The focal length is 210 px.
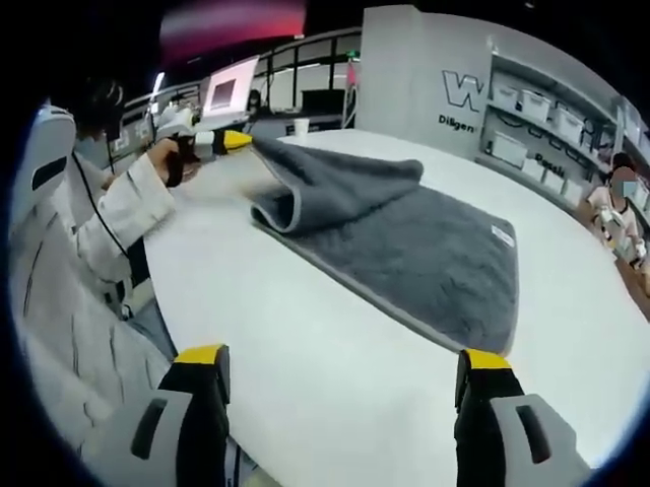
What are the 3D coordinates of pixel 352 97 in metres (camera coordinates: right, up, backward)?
(0.203, 2.029, -2.292)

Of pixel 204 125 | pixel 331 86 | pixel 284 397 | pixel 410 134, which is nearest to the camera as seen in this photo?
pixel 284 397

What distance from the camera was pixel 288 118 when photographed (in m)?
2.141

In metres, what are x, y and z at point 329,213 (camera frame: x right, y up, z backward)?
(-0.010, 0.052, -0.284)

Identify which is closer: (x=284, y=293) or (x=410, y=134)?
(x=284, y=293)

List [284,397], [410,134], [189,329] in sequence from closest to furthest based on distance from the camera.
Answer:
[284,397] < [189,329] < [410,134]

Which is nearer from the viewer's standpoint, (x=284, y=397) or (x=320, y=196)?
(x=284, y=397)

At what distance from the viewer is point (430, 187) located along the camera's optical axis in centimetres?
45.3

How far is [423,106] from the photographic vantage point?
2099mm

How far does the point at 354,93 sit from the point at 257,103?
154.2 cm

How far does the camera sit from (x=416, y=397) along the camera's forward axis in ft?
0.425

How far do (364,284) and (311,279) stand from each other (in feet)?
0.180

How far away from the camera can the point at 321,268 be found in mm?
235

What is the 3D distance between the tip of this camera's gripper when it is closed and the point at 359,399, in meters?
0.052

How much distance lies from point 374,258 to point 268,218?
5.87 inches

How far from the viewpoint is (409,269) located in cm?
23.1

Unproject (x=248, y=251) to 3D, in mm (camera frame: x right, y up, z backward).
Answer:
(-111, 1, -252)

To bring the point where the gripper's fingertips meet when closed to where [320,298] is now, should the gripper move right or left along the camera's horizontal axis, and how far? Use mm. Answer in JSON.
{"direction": "left", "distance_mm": 28}

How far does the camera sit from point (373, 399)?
0.427 ft

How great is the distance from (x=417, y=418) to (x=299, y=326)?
12.6 centimetres

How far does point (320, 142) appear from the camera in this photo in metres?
0.773

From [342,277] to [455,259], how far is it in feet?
0.494

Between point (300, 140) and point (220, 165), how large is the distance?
38.5 centimetres

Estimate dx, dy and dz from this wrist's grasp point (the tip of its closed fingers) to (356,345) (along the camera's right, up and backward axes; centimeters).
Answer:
(0.5, -2.2, -3.9)

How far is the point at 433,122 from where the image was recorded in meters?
2.148

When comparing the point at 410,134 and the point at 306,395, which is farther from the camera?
the point at 410,134

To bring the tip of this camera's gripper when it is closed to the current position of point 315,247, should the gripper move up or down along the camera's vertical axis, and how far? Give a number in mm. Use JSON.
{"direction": "up", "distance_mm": 62}
